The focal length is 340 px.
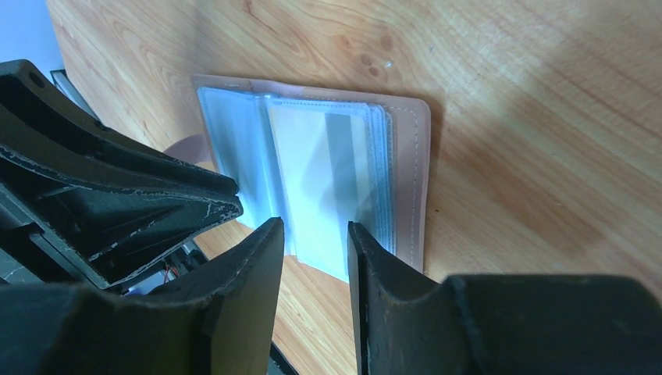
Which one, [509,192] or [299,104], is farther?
[299,104]

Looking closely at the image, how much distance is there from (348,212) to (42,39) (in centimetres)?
52.2

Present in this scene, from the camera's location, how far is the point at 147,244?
18.2cm

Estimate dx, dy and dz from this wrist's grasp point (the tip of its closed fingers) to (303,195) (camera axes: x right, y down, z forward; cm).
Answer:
(-0.6, -1.3, 2.2)

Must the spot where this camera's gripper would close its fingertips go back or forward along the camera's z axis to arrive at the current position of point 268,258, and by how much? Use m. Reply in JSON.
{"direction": "back", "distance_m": 0.031}

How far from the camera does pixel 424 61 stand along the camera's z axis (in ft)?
0.363

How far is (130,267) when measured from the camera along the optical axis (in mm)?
177

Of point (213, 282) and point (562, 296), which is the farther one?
point (213, 282)

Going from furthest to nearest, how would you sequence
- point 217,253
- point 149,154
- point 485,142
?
point 217,253
point 149,154
point 485,142

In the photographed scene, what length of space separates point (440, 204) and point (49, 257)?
0.572 feet

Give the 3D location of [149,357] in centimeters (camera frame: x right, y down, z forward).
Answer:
(-2.6, 2.5, 4.8)

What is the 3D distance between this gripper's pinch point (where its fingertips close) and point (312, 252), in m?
0.043

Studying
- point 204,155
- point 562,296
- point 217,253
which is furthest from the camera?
point 217,253

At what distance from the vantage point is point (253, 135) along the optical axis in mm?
180

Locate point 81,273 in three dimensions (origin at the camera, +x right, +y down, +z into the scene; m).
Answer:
(-0.119, 0.042, 0.161)

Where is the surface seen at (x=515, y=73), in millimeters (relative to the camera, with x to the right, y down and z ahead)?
(53, -32, 94)

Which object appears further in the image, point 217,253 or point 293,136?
point 217,253

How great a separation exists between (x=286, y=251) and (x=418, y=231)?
10.0cm

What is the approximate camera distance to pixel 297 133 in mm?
156

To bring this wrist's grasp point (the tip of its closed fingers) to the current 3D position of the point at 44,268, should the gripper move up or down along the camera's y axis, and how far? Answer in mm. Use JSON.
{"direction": "down", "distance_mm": 20}

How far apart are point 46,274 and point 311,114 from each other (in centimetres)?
14.1

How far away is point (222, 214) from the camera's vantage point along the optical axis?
196mm

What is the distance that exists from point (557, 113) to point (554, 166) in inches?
0.60

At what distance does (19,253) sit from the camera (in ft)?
0.461

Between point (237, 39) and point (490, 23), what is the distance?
12.4 cm

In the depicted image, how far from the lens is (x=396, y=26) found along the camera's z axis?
0.112m

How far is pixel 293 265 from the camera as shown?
0.224m
